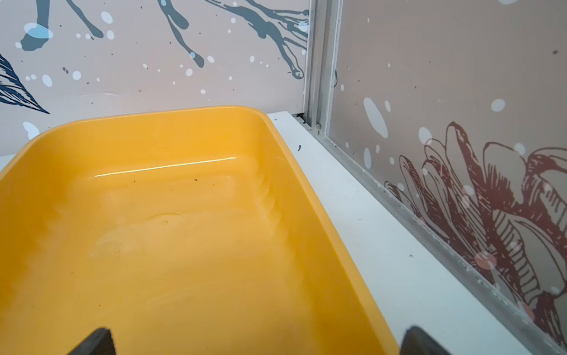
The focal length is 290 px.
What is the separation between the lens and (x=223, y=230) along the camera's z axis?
0.279 metres

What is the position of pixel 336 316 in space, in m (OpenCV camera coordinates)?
(0.030, 0.076, 0.176)

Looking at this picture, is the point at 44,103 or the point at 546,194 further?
the point at 44,103

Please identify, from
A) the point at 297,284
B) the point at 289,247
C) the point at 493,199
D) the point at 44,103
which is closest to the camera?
the point at 297,284

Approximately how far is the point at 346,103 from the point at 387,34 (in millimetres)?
129

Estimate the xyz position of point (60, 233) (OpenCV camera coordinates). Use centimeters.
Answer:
(-21.2, 5.0, 25.8)

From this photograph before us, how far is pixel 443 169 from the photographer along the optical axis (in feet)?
1.083

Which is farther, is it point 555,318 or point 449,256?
point 449,256

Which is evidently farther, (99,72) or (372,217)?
(99,72)

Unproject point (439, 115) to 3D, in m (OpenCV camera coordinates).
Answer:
(0.160, -0.060, 0.319)

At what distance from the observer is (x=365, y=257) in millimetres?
270

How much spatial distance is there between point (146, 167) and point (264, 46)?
0.879ft

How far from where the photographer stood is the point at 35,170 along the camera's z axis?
25.4 cm

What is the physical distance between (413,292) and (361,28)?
324 millimetres

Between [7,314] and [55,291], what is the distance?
0.100 ft

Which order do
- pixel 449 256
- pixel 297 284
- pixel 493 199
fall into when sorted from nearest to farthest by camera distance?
pixel 297 284
pixel 493 199
pixel 449 256

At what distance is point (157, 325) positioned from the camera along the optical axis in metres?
0.204

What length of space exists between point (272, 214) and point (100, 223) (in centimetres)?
17.3

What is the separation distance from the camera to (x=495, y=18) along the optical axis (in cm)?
25.0

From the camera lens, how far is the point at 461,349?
0.212 meters

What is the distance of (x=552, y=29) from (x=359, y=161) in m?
0.275

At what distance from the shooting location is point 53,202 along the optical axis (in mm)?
272

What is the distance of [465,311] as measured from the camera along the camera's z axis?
0.771 ft
